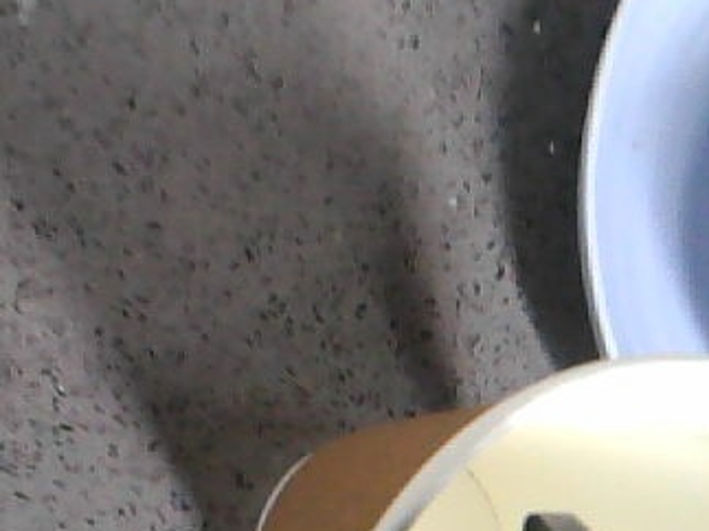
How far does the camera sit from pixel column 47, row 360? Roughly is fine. About 23 cm
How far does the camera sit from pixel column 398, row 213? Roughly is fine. About 25 cm
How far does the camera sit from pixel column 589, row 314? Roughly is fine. About 26 cm
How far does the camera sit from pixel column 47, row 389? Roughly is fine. About 23 cm
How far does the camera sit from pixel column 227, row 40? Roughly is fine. About 25 cm
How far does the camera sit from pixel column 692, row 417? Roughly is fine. About 14 cm
